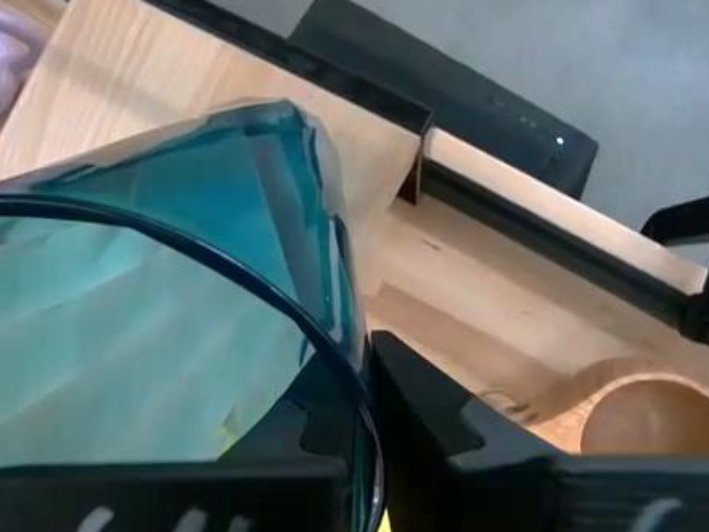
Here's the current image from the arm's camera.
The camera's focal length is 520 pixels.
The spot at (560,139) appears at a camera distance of 680 millimeters.
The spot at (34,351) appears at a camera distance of 130 millimeters.
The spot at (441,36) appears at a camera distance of 1192 millimeters.
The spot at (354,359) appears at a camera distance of 90 millimeters.
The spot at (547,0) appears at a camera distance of 1175 millimeters.
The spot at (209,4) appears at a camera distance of 247 millimeters.
